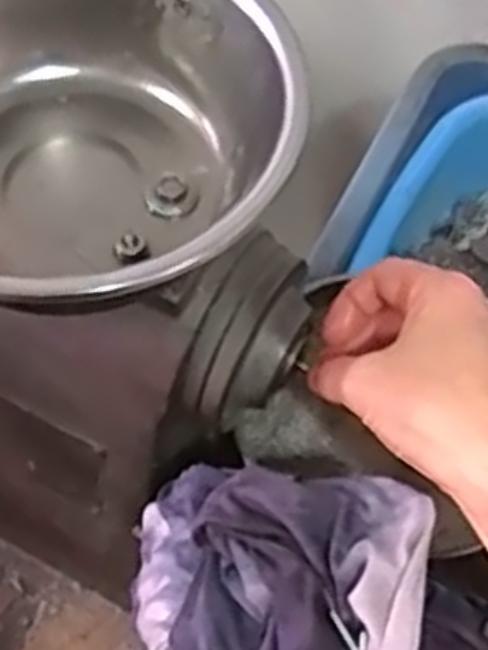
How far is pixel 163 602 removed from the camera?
1.351 feet

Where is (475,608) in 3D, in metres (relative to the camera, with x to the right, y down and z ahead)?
(0.087, 0.108, 0.400)

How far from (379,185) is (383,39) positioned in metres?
0.294

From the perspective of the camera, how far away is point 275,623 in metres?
0.384

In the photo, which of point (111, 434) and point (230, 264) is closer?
point (230, 264)

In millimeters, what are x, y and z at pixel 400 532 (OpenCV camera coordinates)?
(56, 76, 381)

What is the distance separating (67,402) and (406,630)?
0.191m

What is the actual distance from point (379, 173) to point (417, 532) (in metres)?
0.310

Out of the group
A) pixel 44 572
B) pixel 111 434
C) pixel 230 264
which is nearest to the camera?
pixel 230 264

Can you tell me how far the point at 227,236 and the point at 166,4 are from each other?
0.138 meters

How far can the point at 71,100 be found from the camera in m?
0.451

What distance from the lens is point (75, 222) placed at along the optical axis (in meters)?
0.426

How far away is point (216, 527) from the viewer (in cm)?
39.0

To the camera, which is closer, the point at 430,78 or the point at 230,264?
the point at 230,264

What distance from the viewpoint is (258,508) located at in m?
0.386

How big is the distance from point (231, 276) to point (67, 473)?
0.541 feet

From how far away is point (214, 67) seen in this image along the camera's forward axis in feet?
1.408

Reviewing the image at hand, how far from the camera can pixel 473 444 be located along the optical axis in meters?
0.354

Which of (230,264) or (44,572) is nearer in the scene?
(230,264)

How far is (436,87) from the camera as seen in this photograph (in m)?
0.678

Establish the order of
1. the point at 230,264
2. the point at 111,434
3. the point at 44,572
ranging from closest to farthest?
the point at 230,264 → the point at 111,434 → the point at 44,572

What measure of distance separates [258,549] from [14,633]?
0.277m

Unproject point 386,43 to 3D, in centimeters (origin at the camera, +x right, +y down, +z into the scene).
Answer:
(11.7, -23.6, 88.3)
